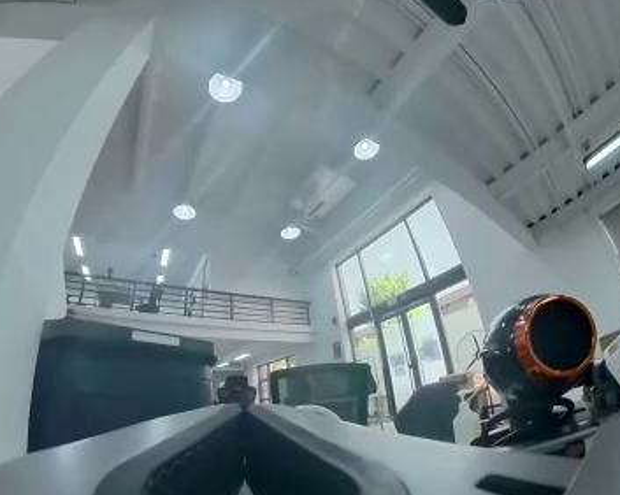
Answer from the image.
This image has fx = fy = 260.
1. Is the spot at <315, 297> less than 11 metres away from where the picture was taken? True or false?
True
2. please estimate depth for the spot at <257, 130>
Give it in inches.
177.2 inches
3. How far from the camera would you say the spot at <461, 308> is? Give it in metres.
4.953 metres
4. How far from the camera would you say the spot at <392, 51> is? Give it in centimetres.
152.9 centimetres
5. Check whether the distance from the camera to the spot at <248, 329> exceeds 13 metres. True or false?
False
